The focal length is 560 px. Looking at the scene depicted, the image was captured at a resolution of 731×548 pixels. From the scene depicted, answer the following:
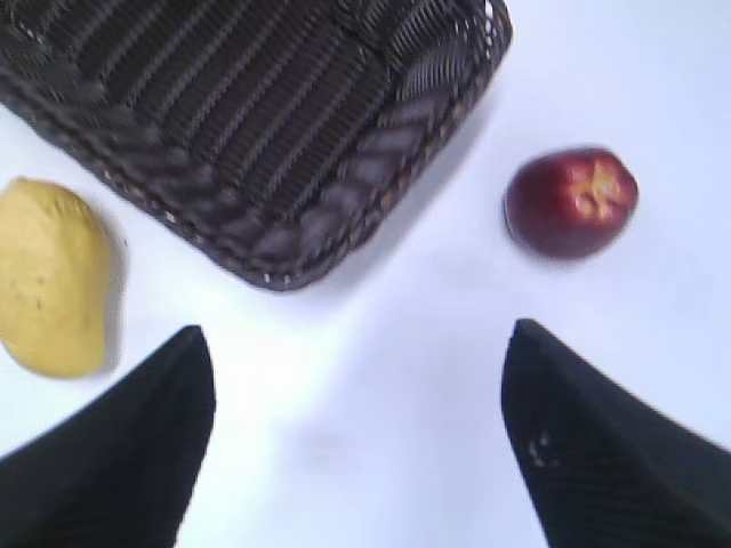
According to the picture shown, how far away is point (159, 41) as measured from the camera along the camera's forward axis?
34.0cm

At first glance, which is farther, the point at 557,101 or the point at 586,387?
the point at 557,101

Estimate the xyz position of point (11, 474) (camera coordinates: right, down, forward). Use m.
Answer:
(-0.044, 0.028, 0.070)

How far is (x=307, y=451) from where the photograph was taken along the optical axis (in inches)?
14.65

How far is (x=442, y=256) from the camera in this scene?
0.368 metres

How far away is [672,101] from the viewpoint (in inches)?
14.54

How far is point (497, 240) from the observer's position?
0.369m

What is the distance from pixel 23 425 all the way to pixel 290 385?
17.2 centimetres

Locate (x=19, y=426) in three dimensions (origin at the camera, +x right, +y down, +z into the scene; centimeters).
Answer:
(-22.3, 11.1, 36.2)

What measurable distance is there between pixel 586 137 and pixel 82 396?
14.40 inches

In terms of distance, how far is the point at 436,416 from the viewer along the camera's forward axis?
37.4cm

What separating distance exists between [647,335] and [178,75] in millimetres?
344

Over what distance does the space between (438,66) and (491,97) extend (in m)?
0.091

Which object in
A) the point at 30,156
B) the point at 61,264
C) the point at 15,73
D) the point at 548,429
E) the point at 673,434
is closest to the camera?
the point at 673,434

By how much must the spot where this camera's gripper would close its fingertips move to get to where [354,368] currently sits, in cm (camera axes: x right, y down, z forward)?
(-0.8, 5.1, 24.9)

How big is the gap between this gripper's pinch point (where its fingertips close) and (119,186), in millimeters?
186

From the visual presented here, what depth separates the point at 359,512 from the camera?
0.376m

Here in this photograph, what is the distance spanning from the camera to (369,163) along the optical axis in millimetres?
297

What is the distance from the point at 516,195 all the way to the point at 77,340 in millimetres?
262

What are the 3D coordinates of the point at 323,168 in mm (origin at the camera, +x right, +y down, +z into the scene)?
(-28, -53, 350)

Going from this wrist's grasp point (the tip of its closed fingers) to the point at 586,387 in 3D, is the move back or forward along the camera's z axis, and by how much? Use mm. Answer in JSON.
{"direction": "back", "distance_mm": 31}

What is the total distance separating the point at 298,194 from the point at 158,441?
268mm

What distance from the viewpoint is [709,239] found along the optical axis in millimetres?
376

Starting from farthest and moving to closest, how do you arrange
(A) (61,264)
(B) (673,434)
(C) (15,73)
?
(A) (61,264)
(C) (15,73)
(B) (673,434)

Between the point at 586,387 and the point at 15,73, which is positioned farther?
the point at 15,73

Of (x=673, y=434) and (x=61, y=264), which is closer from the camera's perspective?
(x=673, y=434)

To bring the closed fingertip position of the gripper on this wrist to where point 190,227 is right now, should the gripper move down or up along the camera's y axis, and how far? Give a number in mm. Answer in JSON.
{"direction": "up", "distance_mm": 37}
